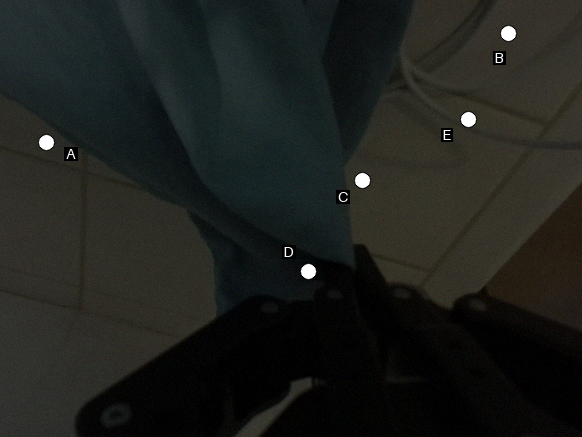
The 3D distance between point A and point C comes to 18.1cm.
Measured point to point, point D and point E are 13.2cm apart.
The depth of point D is 16.0cm.
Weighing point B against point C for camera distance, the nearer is point B.
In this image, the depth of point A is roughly 25.4cm.
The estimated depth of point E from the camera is 23.7cm.
